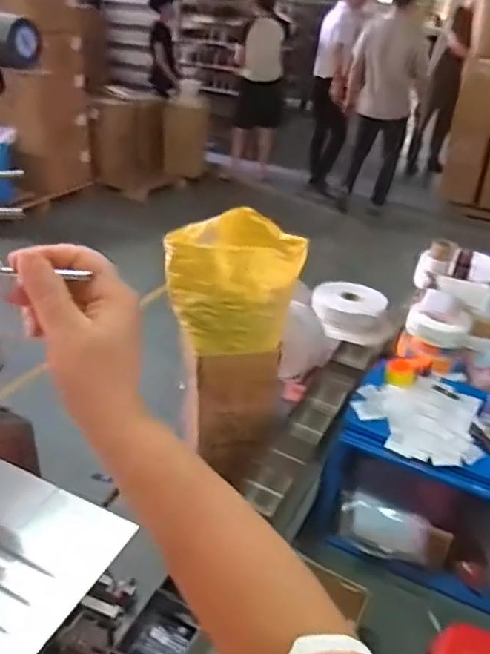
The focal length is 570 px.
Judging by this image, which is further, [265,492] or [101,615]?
[265,492]

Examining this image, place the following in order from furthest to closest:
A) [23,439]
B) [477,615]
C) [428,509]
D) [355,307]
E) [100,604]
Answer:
[355,307] → [428,509] → [477,615] → [100,604] → [23,439]

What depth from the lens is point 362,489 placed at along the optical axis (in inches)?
70.02

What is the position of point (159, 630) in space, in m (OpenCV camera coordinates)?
(-0.173, 0.615, 1.140)

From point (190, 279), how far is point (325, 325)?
102.2 centimetres

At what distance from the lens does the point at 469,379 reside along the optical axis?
1877mm

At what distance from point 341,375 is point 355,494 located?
48.0cm

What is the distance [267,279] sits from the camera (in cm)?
155.1

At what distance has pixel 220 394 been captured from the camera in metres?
1.689

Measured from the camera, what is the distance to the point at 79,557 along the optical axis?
0.735 m

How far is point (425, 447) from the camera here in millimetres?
1585

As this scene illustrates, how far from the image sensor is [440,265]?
2.402 metres

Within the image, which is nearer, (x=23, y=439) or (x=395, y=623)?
(x=23, y=439)

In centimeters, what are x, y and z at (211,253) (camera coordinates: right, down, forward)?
(-9.3, -20.5, 157.5)

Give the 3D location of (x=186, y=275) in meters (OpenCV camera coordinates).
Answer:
(-0.166, -0.147, 1.613)

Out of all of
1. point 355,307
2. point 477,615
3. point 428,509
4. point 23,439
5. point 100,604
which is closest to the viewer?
point 23,439

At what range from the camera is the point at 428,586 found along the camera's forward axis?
1.578 meters

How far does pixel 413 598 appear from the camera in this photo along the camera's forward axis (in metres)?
1.575

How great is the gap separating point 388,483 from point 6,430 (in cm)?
131.5

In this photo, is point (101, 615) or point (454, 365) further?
point (454, 365)

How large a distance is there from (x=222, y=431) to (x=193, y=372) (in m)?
0.221

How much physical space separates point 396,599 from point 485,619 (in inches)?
9.32

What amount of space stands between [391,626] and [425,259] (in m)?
1.506
